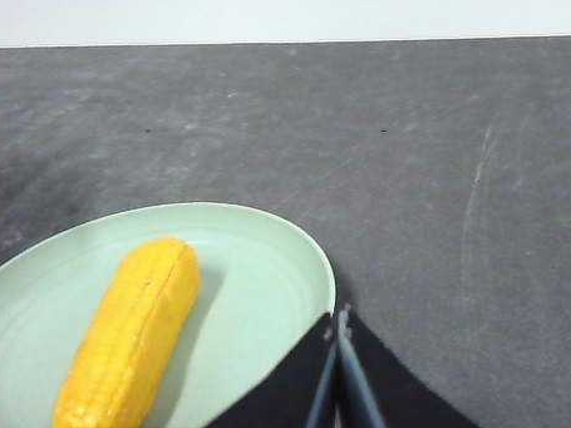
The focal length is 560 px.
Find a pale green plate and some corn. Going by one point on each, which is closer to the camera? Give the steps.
Pale green plate: pixel (4, 347), depth ≈ 30.1 cm
Corn: pixel (107, 394), depth ≈ 23.2 cm
Compare the depths: 23.2 < 30.1
Answer: corn
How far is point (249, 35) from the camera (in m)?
0.770
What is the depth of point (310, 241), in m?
0.332
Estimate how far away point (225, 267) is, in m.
0.350
